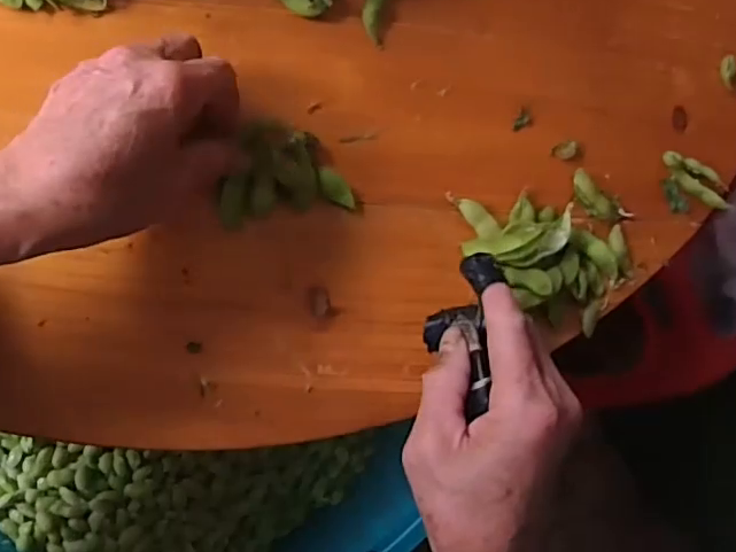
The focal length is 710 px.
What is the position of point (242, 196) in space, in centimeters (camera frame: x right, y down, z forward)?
(-6.4, -4.1, 35.3)

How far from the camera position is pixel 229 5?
366 millimetres

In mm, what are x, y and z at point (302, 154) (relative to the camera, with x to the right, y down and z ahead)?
(-34, -62, 357)

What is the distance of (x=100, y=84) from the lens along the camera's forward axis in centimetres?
26.6

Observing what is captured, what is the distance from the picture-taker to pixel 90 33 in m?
0.343

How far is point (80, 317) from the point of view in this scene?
12.92 inches

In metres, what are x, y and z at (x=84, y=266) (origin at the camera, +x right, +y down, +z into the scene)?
(-0.139, -0.003, 0.330)

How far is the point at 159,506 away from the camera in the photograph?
1.381 ft

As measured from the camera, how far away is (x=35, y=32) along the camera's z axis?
334 millimetres

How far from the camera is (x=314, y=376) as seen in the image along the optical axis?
358mm

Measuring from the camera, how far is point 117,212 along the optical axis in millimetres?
265

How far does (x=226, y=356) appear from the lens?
346 millimetres
